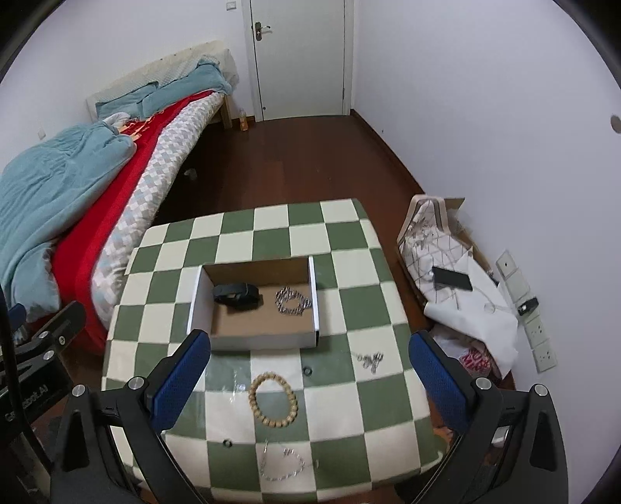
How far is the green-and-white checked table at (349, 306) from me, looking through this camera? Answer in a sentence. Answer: The distance from the camera to the green-and-white checked table at (349, 306) is 0.382 metres.
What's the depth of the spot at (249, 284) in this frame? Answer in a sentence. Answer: The distance from the camera to the spot at (249, 284) is 0.367 metres.
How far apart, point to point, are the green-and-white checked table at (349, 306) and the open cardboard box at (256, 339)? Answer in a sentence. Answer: distance from the green-and-white checked table at (349, 306) to the open cardboard box at (256, 339) is roughly 0.161 metres
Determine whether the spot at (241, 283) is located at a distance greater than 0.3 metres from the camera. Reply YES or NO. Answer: YES
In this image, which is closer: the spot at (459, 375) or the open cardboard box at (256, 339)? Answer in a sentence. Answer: Looking at the spot at (459, 375) and the open cardboard box at (256, 339), what sits nearer the lens is the spot at (459, 375).
